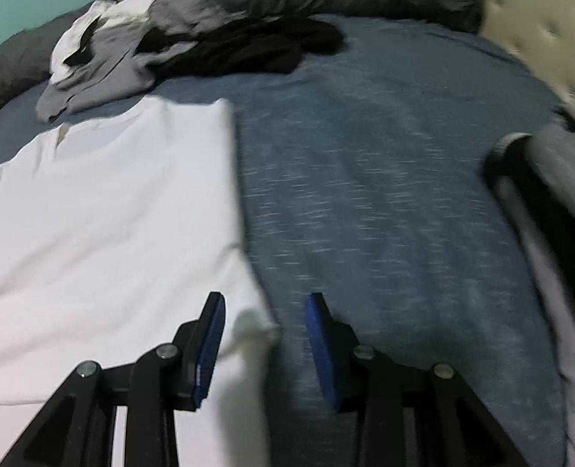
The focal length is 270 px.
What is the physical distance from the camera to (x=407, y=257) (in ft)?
0.56

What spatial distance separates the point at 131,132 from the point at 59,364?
9.99 inches

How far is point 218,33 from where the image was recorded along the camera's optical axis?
1.196 feet

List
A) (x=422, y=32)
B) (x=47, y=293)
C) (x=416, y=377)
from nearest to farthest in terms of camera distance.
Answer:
1. (x=416, y=377)
2. (x=47, y=293)
3. (x=422, y=32)

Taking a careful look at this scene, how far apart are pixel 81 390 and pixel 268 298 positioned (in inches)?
4.76

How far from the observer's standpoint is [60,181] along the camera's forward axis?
0.738 feet

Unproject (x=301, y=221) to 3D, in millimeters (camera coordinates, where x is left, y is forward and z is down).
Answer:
(-10, 192, -9)

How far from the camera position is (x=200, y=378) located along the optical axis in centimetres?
7.0

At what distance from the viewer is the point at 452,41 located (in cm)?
41.8

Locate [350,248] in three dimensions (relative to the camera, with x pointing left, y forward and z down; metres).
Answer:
(-0.042, 0.177, 0.010)

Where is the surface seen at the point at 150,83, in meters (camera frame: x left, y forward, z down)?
(0.205, 0.335, -0.231)

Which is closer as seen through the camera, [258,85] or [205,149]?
[205,149]

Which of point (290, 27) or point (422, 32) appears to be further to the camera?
point (422, 32)

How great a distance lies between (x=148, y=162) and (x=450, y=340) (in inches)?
11.08

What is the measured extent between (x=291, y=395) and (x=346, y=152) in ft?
0.63

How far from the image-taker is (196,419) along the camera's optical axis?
0.12m

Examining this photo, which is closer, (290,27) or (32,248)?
(32,248)

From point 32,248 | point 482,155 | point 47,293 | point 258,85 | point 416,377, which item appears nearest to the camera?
point 416,377

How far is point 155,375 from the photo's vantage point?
63mm

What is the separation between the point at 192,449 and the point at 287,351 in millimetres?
80

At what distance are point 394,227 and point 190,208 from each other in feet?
0.48

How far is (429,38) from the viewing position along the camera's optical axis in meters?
0.43

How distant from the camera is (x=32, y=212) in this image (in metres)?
0.20
